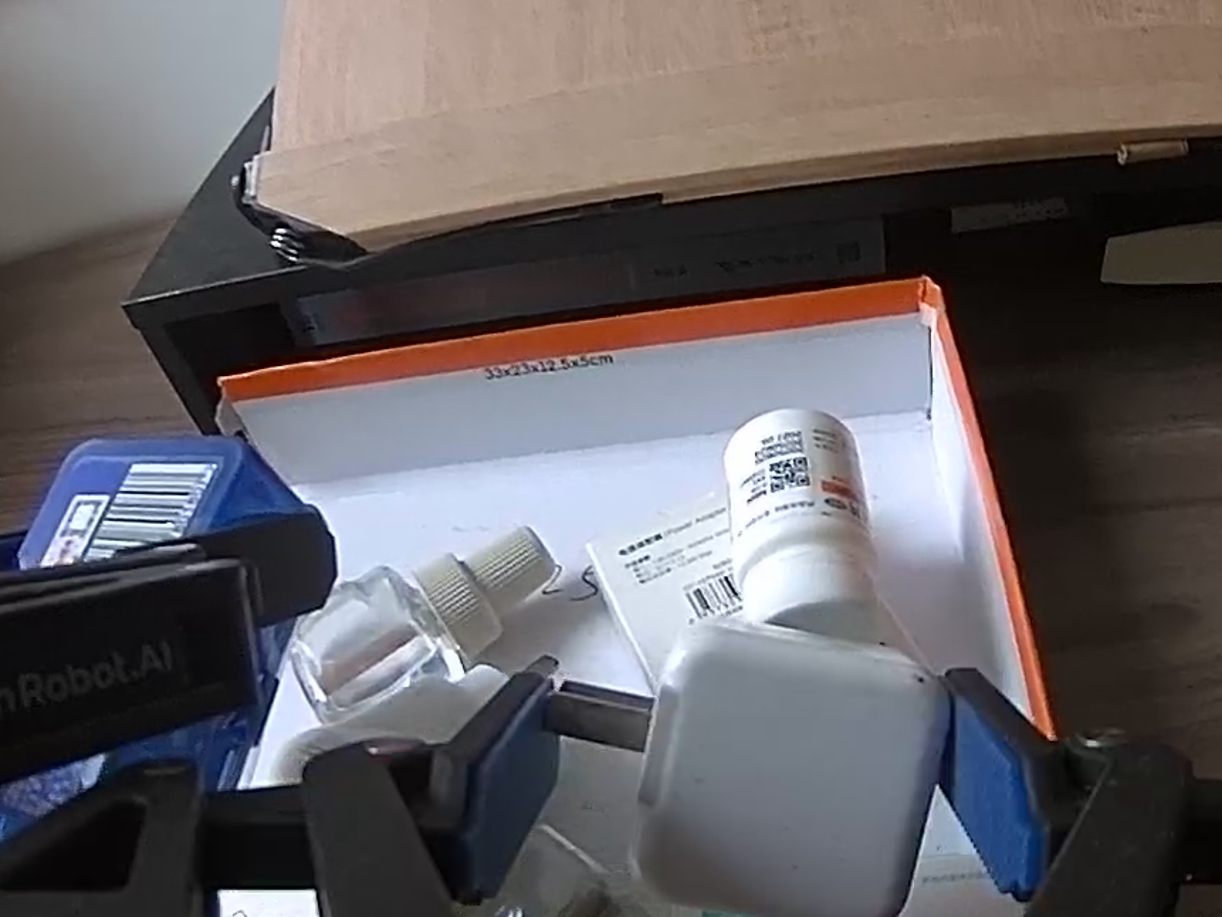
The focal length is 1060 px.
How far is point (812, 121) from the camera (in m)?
0.271
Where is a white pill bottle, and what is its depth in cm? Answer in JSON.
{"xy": [791, 467], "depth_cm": 23.4}
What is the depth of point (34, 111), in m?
0.478
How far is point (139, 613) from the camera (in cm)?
10.8
